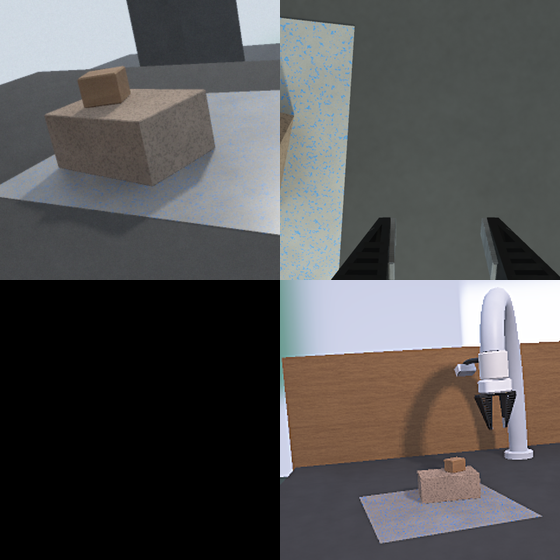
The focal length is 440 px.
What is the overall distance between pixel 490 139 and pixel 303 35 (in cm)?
14.5

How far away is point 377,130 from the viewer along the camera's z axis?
1.000 feet

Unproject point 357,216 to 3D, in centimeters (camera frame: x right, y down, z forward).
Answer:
(-4.8, 6.0, 33.9)

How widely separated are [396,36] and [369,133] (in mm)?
71

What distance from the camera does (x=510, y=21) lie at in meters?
0.274

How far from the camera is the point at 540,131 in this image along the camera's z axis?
31.1cm

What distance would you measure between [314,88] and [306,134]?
1.39 inches

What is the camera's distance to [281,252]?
0.352 meters

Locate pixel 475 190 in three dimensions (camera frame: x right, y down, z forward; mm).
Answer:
(42, 38, 332)

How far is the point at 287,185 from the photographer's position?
12.67 inches

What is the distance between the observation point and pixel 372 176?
1.058 feet

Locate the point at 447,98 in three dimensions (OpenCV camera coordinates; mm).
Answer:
(19, -28, 296)

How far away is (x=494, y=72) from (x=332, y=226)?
0.171m

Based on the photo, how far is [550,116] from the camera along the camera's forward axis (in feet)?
1.004

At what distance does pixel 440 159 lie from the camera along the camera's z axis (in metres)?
0.318

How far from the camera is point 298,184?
32.2cm
